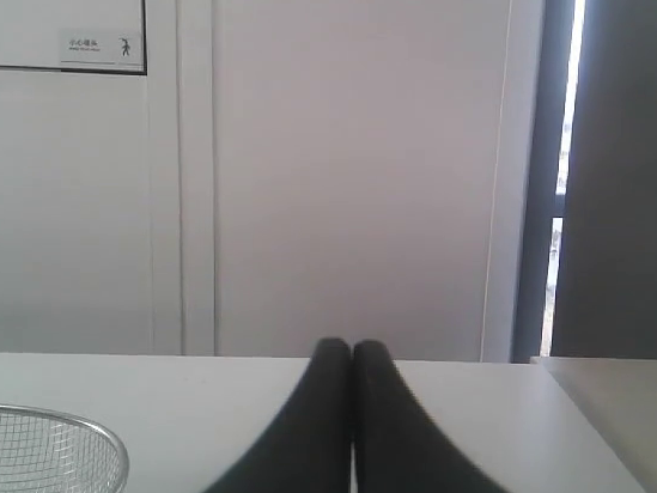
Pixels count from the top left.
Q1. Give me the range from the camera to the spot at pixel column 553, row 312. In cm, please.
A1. The range from the camera to the spot at pixel column 553, row 312 is 116.1 cm.

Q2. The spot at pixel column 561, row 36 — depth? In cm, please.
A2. Measured from the camera, the spot at pixel column 561, row 36 is 106.7 cm away.

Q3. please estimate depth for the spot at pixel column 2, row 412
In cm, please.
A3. The spot at pixel column 2, row 412 is at a depth of 49.9 cm.

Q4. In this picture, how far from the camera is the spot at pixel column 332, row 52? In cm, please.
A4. From the lens, the spot at pixel column 332, row 52 is about 109.4 cm away.

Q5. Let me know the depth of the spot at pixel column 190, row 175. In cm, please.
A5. Along the camera's viewing axis, the spot at pixel column 190, row 175 is 114.9 cm out.

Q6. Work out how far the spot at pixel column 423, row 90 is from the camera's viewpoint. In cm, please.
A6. Relative to the camera, the spot at pixel column 423, row 90 sits at a depth of 111.0 cm.

